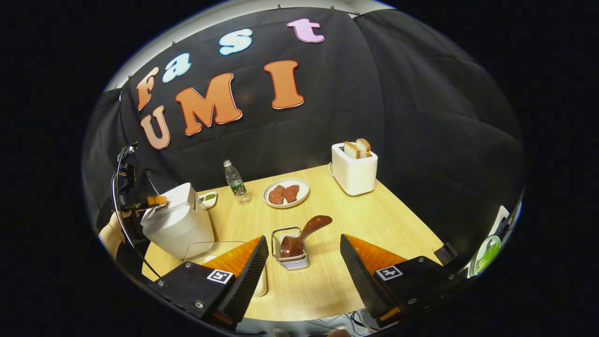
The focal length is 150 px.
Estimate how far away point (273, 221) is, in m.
0.48
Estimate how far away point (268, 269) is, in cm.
30.7
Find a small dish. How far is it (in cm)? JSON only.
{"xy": [288, 181], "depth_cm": 69.4}
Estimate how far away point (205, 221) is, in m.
0.40
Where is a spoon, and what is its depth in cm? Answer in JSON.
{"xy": [292, 246], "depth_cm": 30.3}
